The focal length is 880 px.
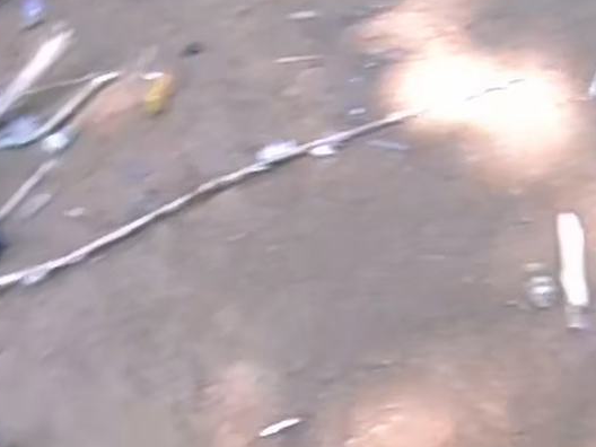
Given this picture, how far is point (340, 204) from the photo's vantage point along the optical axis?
913mm

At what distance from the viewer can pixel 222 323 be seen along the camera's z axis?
33.05 inches

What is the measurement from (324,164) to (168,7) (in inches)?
12.44

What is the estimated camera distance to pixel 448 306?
850 millimetres

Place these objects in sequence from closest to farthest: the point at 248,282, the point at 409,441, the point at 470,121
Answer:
the point at 409,441
the point at 248,282
the point at 470,121

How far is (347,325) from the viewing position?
0.840 meters

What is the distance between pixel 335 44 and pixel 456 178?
0.752 feet

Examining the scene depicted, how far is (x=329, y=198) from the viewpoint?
36.13 inches

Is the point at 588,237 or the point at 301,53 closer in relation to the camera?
the point at 588,237

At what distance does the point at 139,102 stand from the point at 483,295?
437 millimetres

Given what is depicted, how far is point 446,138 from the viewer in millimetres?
961

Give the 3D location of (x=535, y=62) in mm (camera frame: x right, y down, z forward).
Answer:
(278, -189, 1039)

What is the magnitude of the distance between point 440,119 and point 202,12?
328 mm

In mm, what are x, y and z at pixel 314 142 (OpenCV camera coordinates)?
(18, -87, 953)

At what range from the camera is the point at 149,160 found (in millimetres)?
965

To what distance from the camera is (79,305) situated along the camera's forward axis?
84.2 centimetres

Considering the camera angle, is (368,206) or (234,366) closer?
(234,366)

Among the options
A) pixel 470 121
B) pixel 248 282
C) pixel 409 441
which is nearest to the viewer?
pixel 409 441

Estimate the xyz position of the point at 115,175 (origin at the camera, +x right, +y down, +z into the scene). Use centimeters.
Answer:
(-19.8, -5.2, 95.2)

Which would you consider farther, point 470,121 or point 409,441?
point 470,121

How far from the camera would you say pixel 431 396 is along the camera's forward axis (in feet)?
2.618

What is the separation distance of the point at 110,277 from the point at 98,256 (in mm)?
27

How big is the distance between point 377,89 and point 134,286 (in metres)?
0.362
